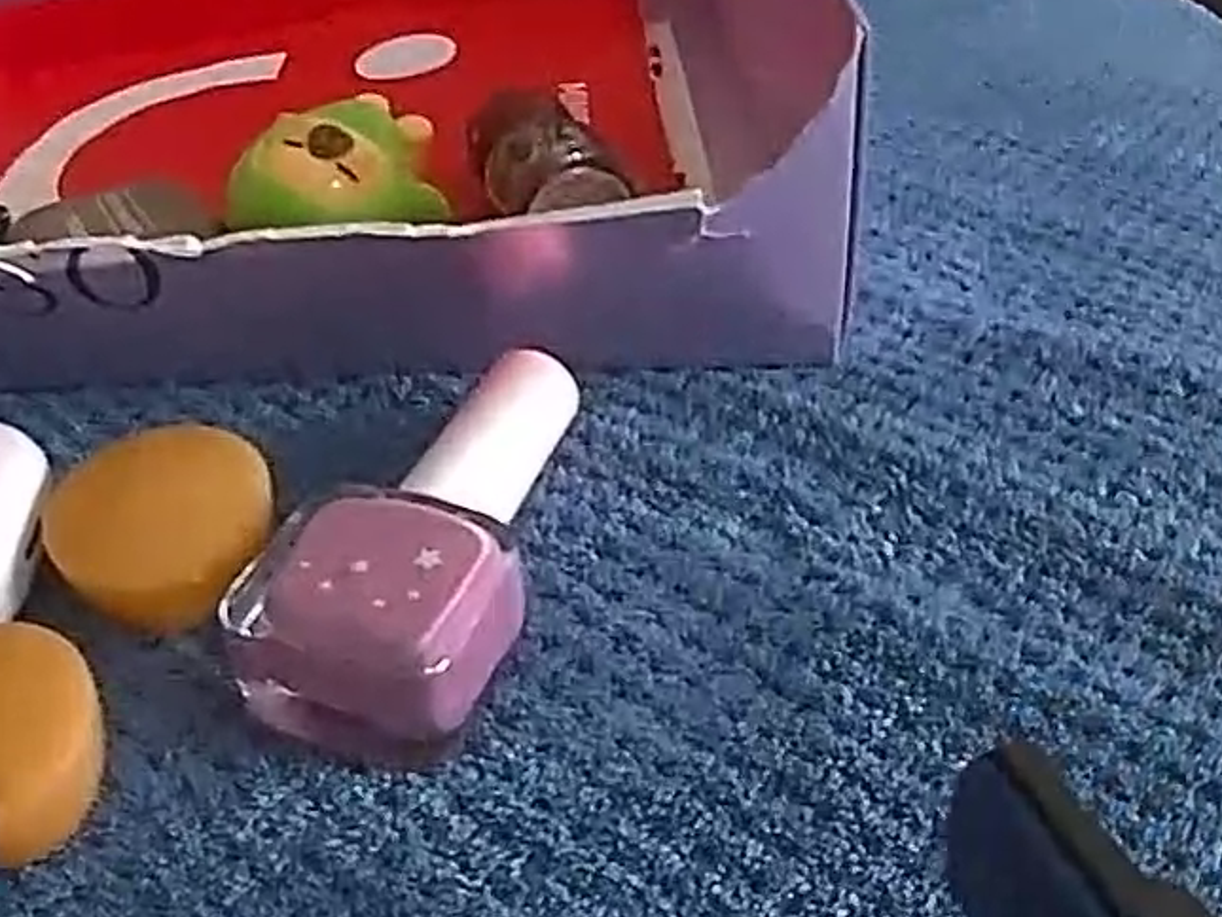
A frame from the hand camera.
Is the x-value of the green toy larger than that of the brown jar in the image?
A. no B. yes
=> A.
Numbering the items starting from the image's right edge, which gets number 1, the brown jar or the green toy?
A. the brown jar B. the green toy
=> A.
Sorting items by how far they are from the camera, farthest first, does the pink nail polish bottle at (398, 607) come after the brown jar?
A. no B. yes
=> B.
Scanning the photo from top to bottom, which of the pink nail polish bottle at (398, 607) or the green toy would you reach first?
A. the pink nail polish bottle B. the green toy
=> B.
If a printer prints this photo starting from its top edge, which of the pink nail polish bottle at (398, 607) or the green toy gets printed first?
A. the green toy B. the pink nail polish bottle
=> A.
